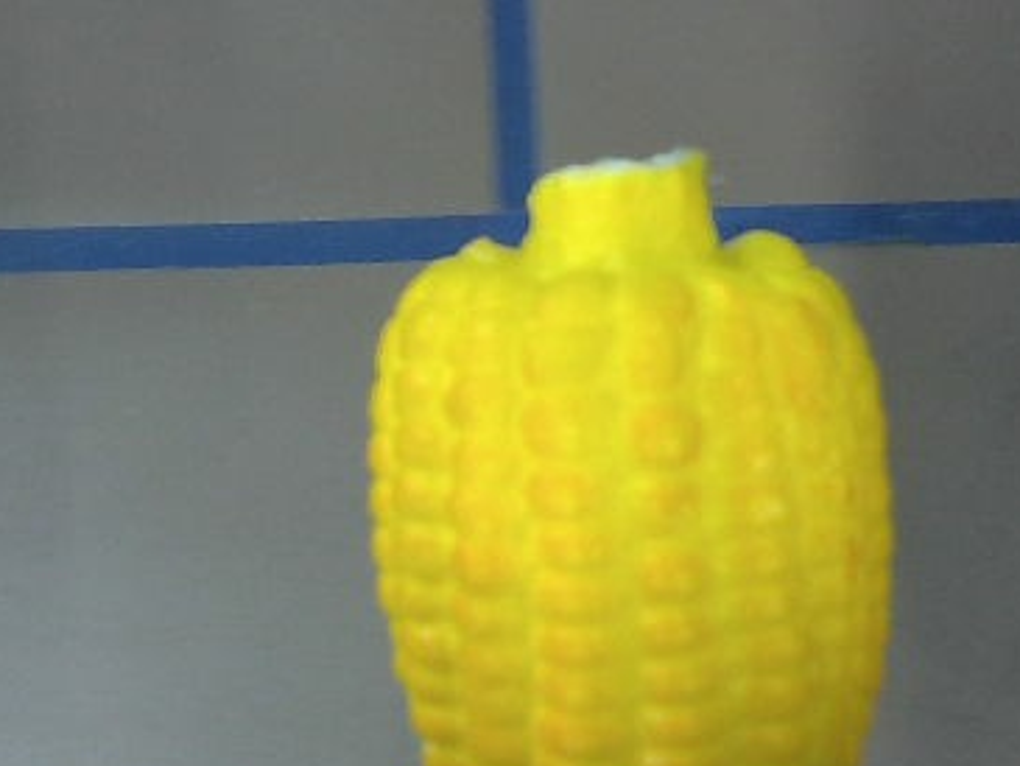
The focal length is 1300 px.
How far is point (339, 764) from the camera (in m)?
0.292
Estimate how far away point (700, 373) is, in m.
0.109
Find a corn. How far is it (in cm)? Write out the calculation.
Pixel: (630, 471)
Edges: (380, 585), (890, 557)
Size in pixels = √((890 − 380)² + (585 − 557)²) = 511 px
Real size ≈ 4.6 cm
Distance = focal length × real size ÷ size in pixels = 1300 × 4.6 ÷ 511 = 11.7 cm
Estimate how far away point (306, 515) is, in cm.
29.2
